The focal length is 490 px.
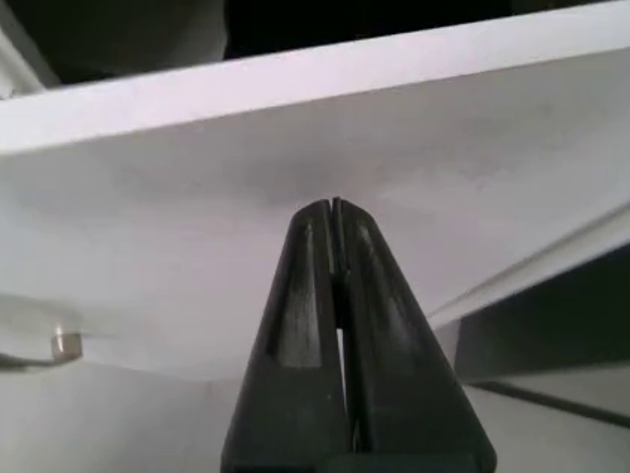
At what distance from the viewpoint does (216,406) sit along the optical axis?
0.920 metres

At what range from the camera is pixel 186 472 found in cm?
88.2

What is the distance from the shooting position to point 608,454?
91.9 centimetres

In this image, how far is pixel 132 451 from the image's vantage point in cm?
88.9

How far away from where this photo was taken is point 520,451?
917 millimetres

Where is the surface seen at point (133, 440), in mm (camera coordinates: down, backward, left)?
(383, -894, 341)

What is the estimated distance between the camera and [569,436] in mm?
926

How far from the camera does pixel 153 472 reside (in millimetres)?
880

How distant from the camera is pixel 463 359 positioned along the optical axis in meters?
0.922

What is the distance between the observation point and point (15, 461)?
0.877 m
